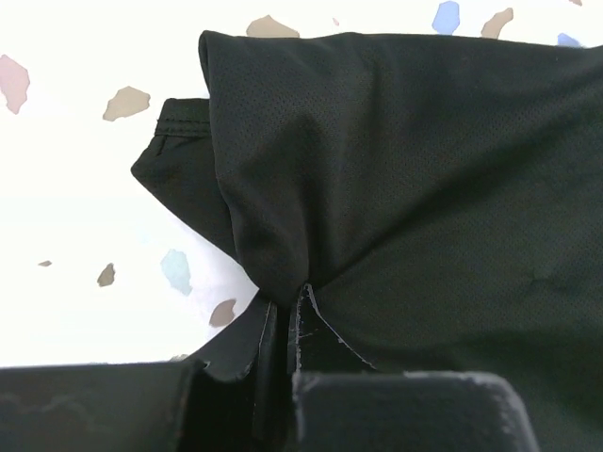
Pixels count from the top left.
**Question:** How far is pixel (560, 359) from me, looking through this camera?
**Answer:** about 16.0 centimeters

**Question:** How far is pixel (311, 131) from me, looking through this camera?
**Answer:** about 13.2 centimeters

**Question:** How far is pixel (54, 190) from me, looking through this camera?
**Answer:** about 13.9 centimeters

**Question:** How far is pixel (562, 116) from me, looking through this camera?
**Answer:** about 14.9 centimeters

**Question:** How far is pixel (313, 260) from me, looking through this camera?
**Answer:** about 14.8 centimeters

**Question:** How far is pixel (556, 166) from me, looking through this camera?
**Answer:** about 15.5 centimeters

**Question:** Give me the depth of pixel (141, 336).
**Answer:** about 15.0 centimeters

